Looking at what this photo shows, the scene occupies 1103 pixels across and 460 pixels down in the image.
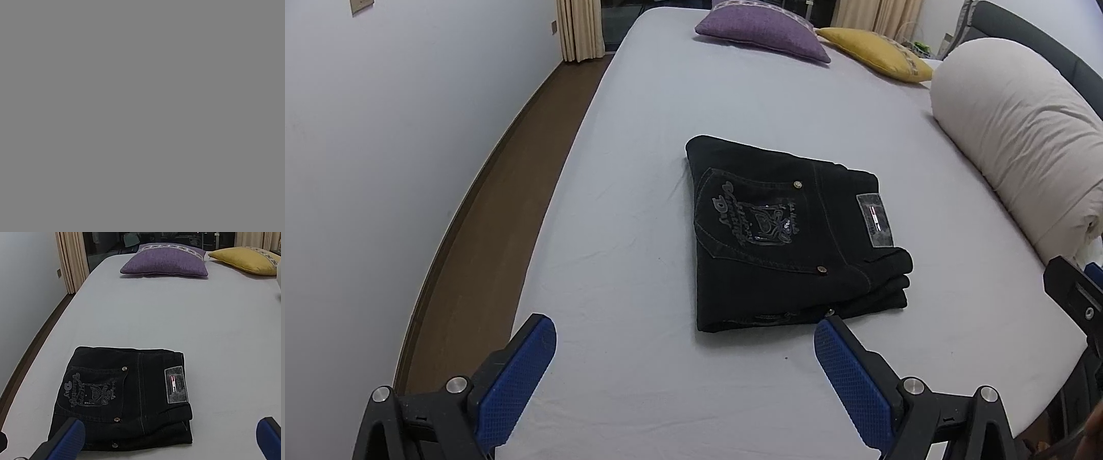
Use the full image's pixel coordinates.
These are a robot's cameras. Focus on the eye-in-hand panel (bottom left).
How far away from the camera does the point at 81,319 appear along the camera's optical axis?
70.1 cm

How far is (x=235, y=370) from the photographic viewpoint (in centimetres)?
43.7

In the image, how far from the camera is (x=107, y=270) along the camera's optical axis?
1176mm

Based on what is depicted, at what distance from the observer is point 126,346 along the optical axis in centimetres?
54.9

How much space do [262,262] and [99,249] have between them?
294.9 cm

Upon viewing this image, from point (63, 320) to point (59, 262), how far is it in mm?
1942

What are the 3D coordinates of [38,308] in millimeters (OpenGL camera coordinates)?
(-1022, 374, -1890)

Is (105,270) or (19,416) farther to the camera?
(105,270)

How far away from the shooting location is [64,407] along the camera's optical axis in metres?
0.345

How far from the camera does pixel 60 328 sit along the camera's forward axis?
666 mm

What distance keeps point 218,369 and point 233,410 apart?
0.379 ft

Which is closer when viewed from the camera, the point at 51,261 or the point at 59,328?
the point at 59,328

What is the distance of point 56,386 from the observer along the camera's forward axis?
450 millimetres

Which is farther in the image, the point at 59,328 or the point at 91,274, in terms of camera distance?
the point at 91,274

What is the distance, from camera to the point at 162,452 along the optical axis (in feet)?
0.999

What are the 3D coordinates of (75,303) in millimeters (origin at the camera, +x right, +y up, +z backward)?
(-269, 172, -821)

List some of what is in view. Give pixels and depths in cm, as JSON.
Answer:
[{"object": "purple cushion", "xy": [166, 262], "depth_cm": 96.8}, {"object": "yellow cushion", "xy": [246, 258], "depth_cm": 100.3}]

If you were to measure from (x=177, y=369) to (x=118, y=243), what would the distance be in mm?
3741
